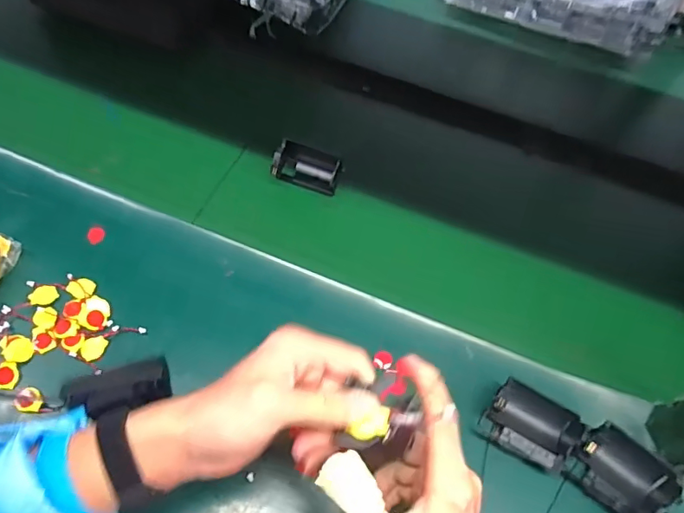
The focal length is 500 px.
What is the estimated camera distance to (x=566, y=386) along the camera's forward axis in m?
0.462

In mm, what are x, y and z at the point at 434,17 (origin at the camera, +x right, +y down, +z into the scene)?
(134, -360, 838)

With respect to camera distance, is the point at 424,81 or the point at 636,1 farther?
the point at 424,81

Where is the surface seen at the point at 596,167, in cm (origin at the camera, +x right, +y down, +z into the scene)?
(33.5, -11.3, 73.5)

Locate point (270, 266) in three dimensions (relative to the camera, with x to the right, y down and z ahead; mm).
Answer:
(-72, 12, 486)

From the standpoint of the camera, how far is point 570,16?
2.566 ft

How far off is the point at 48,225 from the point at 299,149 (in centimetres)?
27.2

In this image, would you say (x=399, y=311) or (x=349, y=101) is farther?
(x=349, y=101)

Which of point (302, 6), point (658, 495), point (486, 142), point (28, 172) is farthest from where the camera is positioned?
point (486, 142)

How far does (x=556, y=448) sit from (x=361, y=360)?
0.750 ft

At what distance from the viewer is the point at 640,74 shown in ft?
2.775

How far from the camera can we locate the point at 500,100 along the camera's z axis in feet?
2.867

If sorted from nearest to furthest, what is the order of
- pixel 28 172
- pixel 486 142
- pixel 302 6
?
pixel 28 172 → pixel 302 6 → pixel 486 142

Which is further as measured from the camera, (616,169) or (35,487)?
(616,169)

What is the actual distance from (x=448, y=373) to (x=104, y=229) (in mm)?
353

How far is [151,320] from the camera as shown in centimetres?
43.8

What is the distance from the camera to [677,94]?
0.826 meters

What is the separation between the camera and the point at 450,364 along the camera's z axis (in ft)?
1.456

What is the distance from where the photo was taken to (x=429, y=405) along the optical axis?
0.308 meters

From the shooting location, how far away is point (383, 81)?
78.2 centimetres

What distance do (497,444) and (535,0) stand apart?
2.092ft

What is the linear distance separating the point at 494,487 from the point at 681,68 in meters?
0.724

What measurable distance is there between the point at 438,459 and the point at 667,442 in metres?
0.252
